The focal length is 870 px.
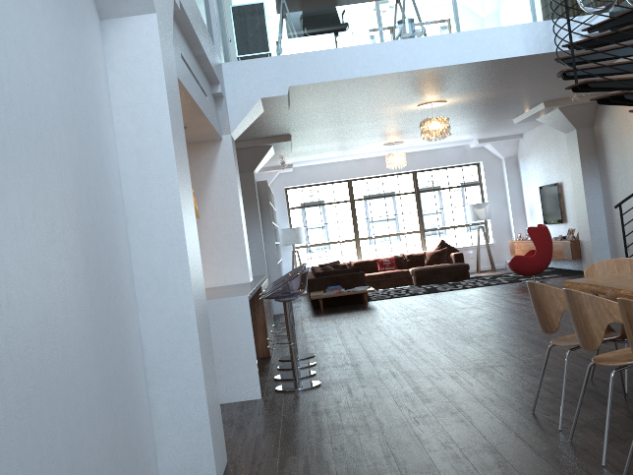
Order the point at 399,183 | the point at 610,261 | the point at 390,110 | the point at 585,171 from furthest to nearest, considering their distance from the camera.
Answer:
the point at 399,183, the point at 585,171, the point at 390,110, the point at 610,261

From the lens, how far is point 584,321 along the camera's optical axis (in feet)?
14.1

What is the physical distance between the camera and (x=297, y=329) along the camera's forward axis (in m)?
12.4

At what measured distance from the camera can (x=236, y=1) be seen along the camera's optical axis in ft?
32.3

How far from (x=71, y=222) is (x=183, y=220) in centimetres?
118

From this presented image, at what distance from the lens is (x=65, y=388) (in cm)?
307

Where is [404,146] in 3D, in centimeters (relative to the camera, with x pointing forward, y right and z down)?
(1882, 189, -197)

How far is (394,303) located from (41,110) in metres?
11.9

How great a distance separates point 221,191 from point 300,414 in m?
4.03

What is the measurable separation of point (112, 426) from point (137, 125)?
5.45 feet

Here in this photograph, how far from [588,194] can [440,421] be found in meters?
10.5

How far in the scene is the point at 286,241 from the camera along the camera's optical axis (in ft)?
65.7

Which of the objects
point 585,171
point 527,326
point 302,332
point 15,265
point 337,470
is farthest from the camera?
point 585,171

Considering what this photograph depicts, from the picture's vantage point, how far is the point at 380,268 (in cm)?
1934

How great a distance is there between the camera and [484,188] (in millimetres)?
20810

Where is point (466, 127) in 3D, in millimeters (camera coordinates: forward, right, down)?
(16690, 2855, -2098)

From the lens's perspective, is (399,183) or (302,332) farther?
(399,183)

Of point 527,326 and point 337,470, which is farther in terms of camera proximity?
point 527,326

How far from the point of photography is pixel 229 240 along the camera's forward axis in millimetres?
9787

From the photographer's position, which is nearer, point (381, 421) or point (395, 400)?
point (381, 421)

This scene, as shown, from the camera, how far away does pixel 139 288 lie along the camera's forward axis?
15.1ft

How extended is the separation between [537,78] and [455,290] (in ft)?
16.9

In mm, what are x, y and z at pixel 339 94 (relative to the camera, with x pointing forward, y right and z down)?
(10875, 286, -1776)
